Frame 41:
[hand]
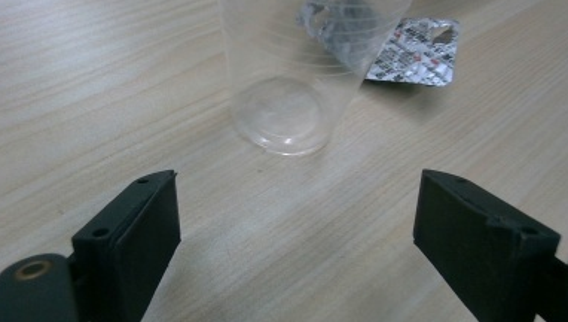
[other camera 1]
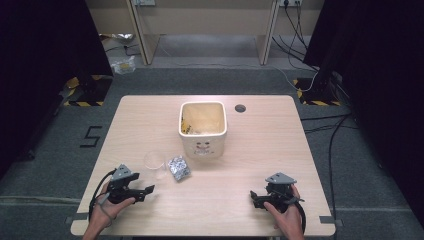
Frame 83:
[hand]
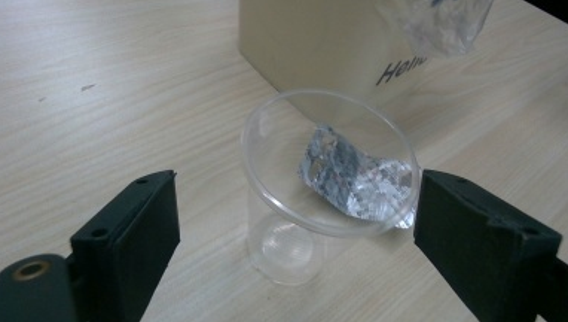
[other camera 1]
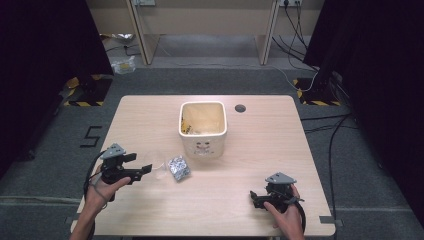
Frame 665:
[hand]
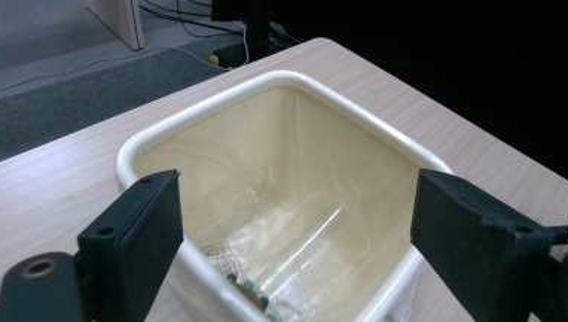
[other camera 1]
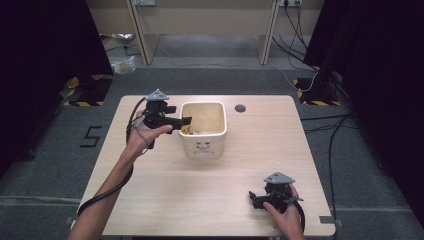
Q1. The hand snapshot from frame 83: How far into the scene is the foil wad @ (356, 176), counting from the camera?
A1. 9.2 inches.

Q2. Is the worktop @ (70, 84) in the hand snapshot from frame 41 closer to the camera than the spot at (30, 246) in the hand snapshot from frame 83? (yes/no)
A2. Yes.

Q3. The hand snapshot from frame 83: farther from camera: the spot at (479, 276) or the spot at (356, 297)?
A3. The spot at (356, 297).

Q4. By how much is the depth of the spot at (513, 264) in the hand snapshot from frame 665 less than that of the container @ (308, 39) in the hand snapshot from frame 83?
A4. 6.4 inches.

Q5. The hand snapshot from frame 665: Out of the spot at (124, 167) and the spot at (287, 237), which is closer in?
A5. The spot at (124, 167).

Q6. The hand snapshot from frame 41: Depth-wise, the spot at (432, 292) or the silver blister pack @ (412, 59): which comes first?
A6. The spot at (432, 292).

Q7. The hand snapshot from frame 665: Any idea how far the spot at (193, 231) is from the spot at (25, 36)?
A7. 75.0 inches.

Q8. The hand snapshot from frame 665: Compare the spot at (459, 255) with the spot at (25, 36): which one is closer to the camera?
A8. The spot at (459, 255).

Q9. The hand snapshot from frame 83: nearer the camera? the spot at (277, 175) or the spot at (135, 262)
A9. The spot at (135, 262).

